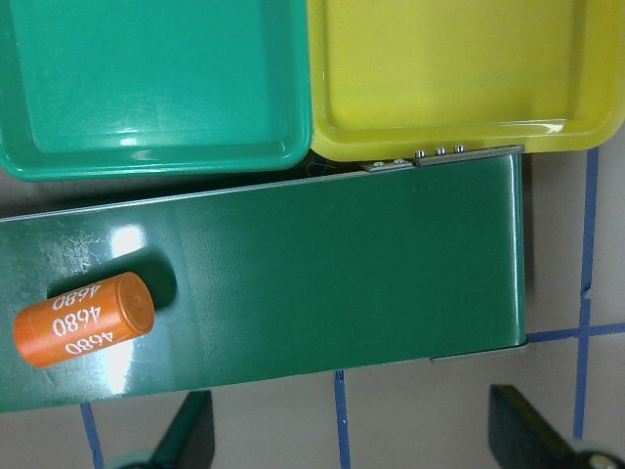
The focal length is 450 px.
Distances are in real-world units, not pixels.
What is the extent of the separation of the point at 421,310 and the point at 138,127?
271 mm

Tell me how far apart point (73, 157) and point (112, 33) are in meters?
0.104

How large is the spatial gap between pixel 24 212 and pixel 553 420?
53.6cm

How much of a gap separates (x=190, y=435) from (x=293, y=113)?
276 mm

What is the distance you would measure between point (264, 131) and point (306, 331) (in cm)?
16.6

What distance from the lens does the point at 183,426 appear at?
0.399ft

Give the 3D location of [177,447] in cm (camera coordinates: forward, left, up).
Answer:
(11.2, 3.4, -5.3)

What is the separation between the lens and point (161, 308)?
0.344m

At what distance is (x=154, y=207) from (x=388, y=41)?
22.5cm

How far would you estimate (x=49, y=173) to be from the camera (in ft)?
1.176

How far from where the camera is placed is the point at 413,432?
45.3 centimetres

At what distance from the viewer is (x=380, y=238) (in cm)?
33.6

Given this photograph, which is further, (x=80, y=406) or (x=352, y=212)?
(x=80, y=406)

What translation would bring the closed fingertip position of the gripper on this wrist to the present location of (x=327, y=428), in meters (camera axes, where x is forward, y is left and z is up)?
(0.289, -0.001, -0.134)

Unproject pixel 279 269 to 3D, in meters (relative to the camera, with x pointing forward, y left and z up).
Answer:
(0.339, 0.026, -0.026)

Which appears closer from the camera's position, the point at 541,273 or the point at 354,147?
the point at 354,147

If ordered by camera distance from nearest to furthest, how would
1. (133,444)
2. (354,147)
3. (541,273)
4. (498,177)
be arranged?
(498,177) < (354,147) < (541,273) < (133,444)

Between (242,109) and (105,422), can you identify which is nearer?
(242,109)

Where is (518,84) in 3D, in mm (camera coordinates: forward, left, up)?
(378, -169, 125)

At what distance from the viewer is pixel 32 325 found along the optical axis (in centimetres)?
31.8

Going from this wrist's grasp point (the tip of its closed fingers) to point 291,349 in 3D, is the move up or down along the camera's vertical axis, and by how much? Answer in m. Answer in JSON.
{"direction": "down", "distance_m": 0.031}

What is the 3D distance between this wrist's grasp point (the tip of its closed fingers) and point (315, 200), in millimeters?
187

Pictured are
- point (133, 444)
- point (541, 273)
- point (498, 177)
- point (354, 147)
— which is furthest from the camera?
point (133, 444)

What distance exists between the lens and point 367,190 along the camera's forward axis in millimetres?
328

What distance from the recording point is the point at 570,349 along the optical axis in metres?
0.439

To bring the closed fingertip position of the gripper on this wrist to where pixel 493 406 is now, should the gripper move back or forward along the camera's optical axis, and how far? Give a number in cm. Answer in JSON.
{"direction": "back", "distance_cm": 1.9}

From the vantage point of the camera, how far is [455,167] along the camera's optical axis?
326 millimetres
